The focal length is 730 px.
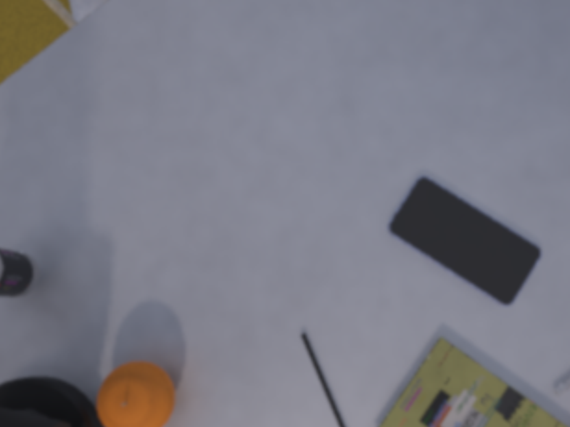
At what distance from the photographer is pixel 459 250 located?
0.75 m

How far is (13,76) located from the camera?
83.2 centimetres

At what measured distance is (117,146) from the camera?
2.653 ft

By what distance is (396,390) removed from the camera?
743 millimetres

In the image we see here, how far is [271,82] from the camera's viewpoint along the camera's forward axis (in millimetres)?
804

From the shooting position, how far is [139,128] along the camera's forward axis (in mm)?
810

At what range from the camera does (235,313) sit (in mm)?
770
